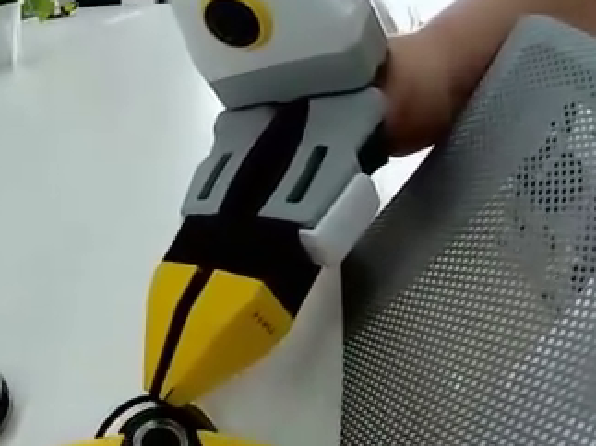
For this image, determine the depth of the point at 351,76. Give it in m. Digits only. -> 0.140
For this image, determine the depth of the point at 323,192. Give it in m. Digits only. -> 0.126
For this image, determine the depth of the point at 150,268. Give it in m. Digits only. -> 0.198
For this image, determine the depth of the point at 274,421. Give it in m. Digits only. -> 0.145
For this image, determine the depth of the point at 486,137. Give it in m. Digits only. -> 0.185
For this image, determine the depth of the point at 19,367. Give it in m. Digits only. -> 0.130
